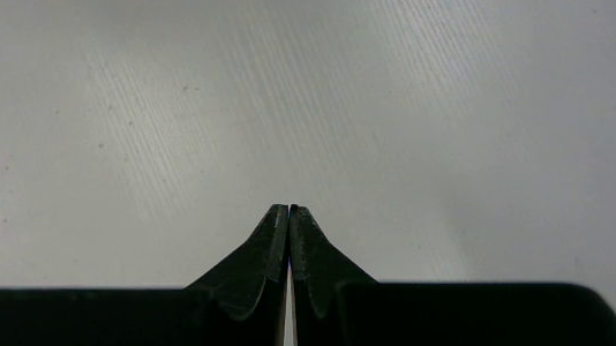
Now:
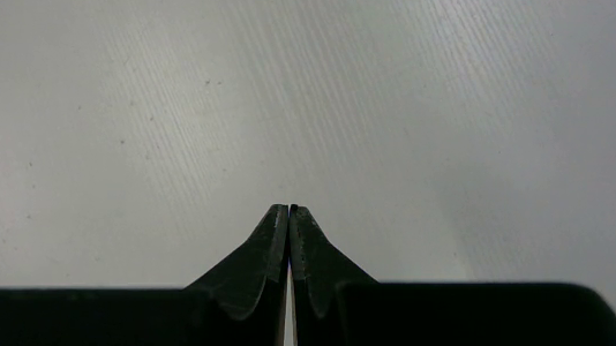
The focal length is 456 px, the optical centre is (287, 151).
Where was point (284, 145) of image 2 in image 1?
[259, 148]
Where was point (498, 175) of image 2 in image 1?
[458, 174]
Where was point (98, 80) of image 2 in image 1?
[77, 85]
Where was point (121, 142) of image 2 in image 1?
[100, 146]
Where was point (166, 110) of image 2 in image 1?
[145, 114]
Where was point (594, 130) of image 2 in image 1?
[541, 132]
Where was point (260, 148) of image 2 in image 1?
[236, 150]
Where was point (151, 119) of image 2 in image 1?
[130, 123]
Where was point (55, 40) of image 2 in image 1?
[33, 46]
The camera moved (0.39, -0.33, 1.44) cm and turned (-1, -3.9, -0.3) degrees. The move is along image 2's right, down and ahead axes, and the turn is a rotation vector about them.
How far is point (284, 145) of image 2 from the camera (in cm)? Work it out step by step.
Match in image 1: (259, 148)
Lens distortion: small
Corrected for the turn = (259, 148) rotated by (1, 3.9, 0.3) degrees = (290, 140)
Disparity in x = 290 - 284 = 6 px, too small to triangulate
Estimated depth ~ 25.9 cm
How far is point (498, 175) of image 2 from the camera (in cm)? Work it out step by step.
Match in image 1: (458, 174)
Lens distortion: small
Corrected for the turn = (458, 174) rotated by (1, 3.9, 0.3) degrees = (494, 168)
Disparity in y = 168 - 175 = -7 px, too small to triangulate
Estimated depth ~ 23.0 cm
